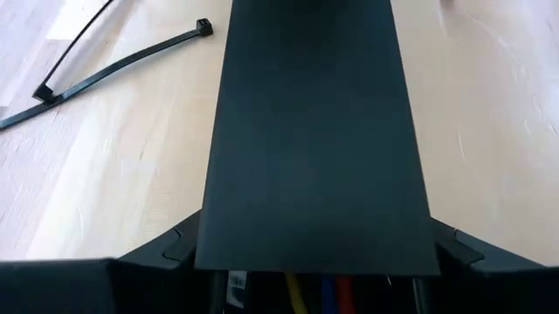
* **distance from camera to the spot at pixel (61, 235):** 11.3 cm.
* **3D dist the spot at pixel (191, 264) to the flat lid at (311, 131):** 4.3 cm.
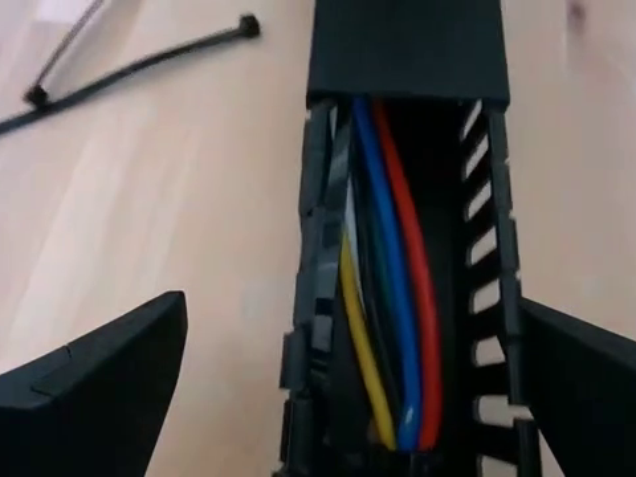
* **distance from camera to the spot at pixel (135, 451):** 7.9 cm.
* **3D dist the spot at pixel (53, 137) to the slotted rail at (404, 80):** 13.3 cm.
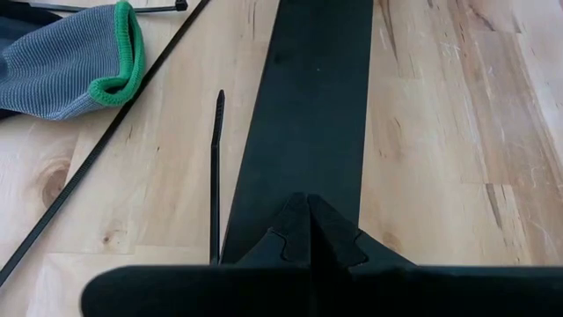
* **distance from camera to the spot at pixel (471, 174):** 17.8 cm.
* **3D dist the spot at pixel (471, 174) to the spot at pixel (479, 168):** 0.8 cm.
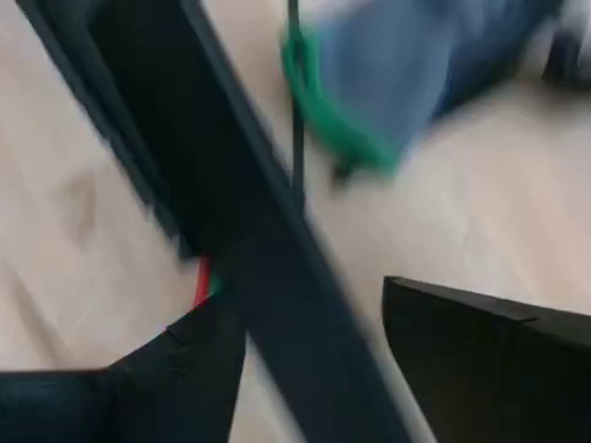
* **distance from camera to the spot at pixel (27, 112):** 17.2 cm.
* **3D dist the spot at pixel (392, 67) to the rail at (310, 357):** 12.4 cm.
